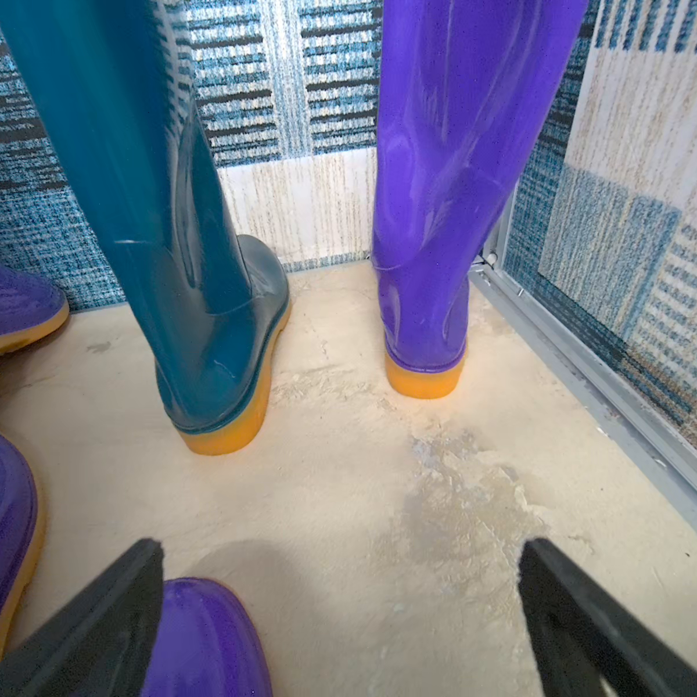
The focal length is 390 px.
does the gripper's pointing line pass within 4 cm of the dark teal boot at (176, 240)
no
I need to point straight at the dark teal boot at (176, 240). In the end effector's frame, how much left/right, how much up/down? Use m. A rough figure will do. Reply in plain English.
To line the gripper up with the dark teal boot at (176, 240) in its own frame, it should move 0.08 m left and 0.05 m up.
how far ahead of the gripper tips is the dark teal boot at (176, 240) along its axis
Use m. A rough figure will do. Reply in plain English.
Along the tool axis, the dark teal boot at (176, 240) sits beyond the tool tip by 0.12 m.
